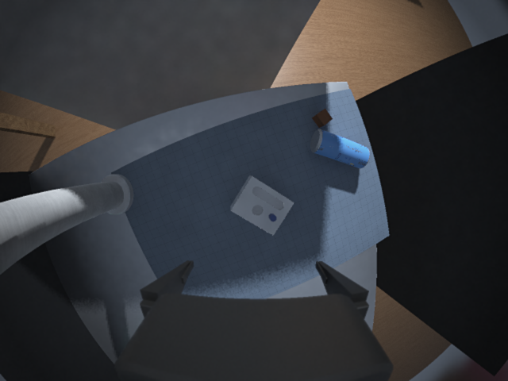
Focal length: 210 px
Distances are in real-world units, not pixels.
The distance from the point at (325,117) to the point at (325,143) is 6.8 cm.
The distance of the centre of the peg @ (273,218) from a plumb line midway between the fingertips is 6.2 cm.
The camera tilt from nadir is 9 deg.
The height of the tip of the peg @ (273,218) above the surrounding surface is 1.5 cm.
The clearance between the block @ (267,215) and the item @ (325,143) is 11.2 cm.
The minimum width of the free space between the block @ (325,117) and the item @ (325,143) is 1.2 cm.
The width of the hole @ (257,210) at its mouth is 2.1 cm.
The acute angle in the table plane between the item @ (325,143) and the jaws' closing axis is 14 deg.
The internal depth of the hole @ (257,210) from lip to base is 0.7 cm.
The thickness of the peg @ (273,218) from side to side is 1.3 cm.
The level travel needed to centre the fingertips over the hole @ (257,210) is 3.4 cm.
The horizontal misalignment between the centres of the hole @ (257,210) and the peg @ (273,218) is 3.0 cm.
